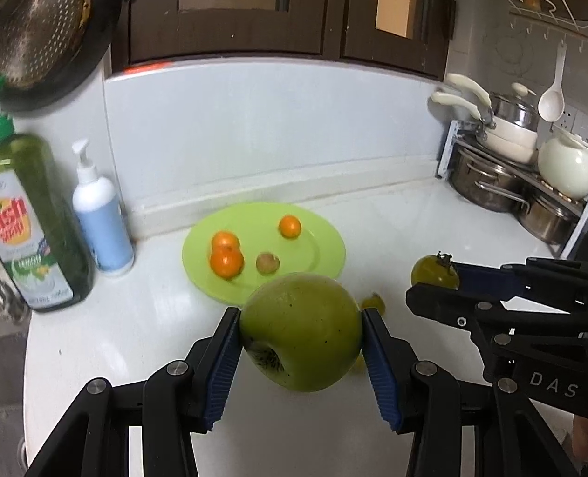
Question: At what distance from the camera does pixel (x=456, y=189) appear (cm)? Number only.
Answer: 63.2

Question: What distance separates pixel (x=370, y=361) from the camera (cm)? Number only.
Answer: 9.5

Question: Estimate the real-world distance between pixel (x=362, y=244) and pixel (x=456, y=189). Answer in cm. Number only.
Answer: 38.8

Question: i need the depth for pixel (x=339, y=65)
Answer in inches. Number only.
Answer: 17.3

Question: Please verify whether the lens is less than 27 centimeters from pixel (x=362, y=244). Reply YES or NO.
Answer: NO

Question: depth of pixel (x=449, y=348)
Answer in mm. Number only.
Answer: 280

